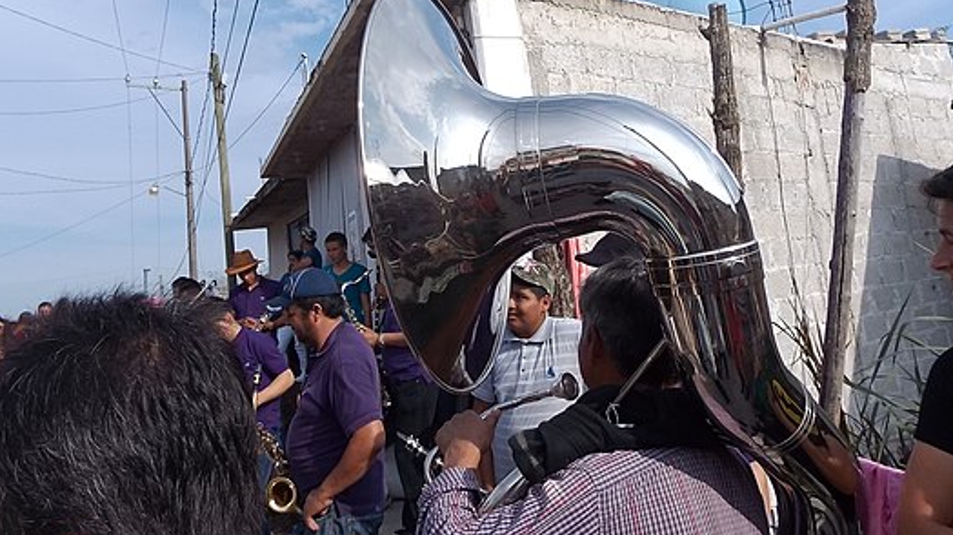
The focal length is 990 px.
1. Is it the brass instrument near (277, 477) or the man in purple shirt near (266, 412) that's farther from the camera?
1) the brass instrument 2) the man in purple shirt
2) the man in purple shirt
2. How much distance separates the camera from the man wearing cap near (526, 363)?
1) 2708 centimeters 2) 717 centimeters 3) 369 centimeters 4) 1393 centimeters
3) 369 centimeters
